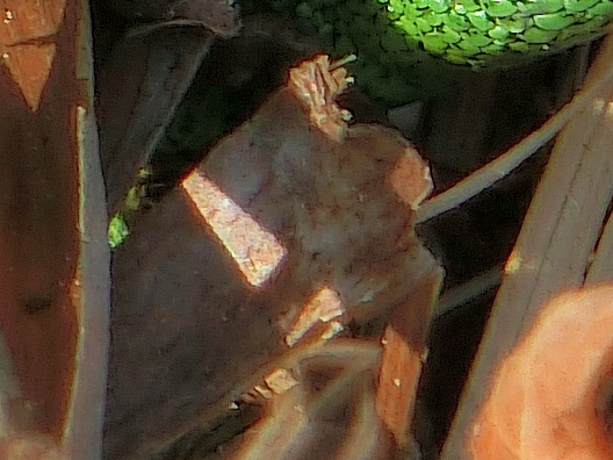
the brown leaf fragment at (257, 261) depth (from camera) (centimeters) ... 8.1
